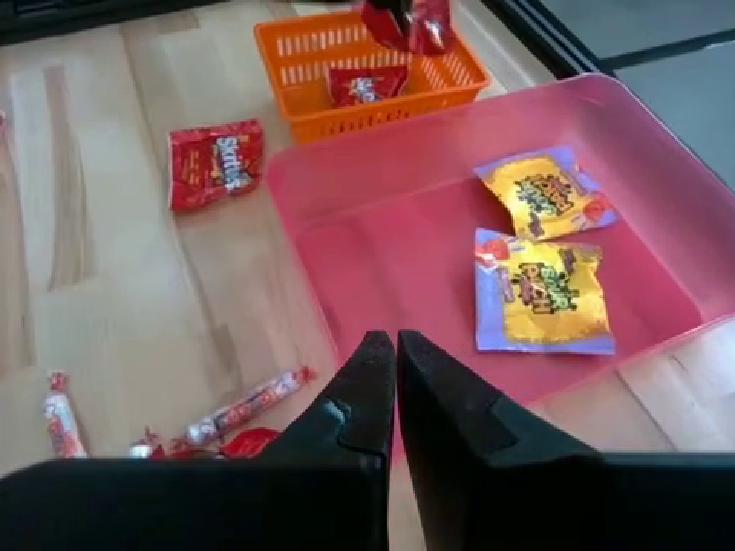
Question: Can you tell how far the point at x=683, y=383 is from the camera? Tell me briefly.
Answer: About 302 millimeters from the camera.

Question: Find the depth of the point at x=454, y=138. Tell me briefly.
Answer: About 343 millimeters.

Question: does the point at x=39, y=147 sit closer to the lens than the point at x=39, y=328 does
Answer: no

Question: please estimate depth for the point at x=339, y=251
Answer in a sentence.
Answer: Its depth is about 340 millimeters.

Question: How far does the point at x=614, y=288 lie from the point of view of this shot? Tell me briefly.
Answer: 334 millimeters or so.

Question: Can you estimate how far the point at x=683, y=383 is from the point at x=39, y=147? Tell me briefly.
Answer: Just about 481 millimeters.

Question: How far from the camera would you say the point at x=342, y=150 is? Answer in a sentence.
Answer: That's 312 millimeters.

